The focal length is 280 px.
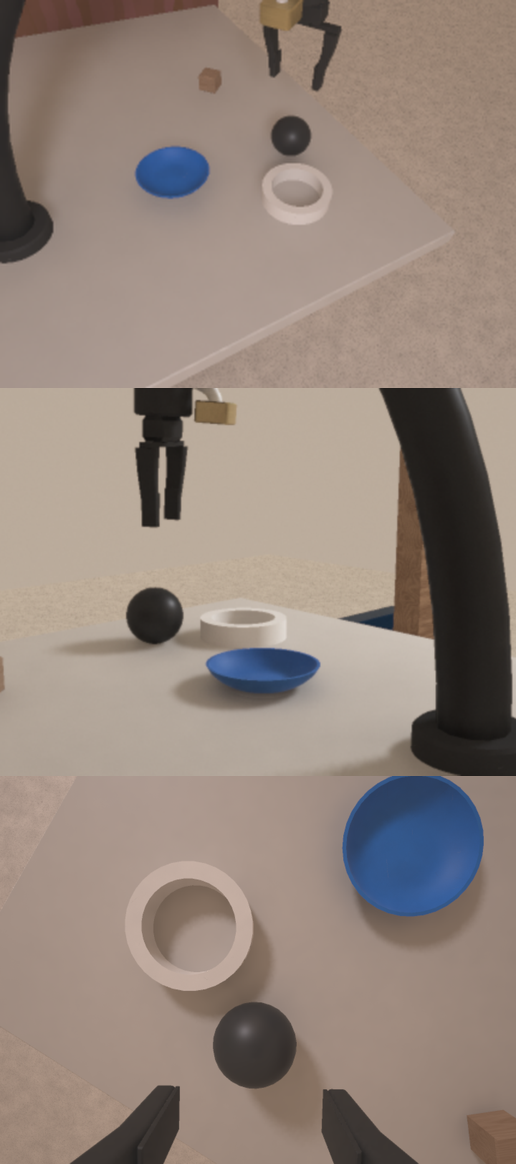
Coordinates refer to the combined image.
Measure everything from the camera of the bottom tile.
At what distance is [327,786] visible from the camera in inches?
9.16

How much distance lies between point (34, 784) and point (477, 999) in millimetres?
1472

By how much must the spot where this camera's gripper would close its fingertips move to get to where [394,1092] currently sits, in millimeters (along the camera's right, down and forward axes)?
(128, 56, 143)

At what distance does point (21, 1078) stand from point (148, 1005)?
1279 mm

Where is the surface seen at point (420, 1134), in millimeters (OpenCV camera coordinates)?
(150, 152, 255)

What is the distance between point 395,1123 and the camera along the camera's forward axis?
255 mm

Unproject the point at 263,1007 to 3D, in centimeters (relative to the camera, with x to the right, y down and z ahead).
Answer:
(0.5, 2.8, 20.7)

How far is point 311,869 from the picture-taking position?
23.8 cm

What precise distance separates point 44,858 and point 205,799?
15.0 cm

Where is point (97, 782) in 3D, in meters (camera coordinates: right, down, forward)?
(-0.137, -0.160, 0.236)

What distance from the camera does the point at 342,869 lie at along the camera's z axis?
238mm

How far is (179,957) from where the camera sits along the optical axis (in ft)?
0.807

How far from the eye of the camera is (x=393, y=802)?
22.4 centimetres

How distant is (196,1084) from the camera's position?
25.5cm

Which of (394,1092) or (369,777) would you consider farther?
(394,1092)

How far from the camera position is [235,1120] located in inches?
10.12

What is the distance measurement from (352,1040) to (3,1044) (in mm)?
1415

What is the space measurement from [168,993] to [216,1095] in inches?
4.08

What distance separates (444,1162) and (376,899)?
250 mm

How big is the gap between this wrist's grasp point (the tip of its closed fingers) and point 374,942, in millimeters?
187

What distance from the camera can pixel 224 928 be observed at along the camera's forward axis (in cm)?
24.3

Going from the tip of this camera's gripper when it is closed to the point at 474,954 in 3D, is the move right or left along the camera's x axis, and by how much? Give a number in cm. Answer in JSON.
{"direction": "right", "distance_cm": 19.2}

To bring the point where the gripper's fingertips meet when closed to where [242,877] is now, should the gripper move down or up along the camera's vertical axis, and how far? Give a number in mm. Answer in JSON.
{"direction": "up", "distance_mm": 135}
